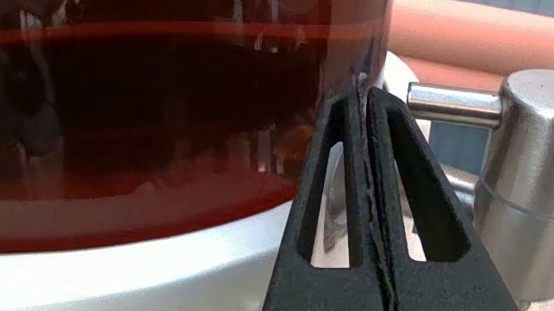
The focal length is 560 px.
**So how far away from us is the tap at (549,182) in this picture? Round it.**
0.11 m.

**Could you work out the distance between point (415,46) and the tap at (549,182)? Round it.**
0.99 m.

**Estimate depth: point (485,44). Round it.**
1.00 m.

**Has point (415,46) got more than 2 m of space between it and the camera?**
Nope.

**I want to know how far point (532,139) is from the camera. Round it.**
0.11 m.

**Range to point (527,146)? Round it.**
0.11 m.

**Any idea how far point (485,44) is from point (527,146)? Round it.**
0.97 m.

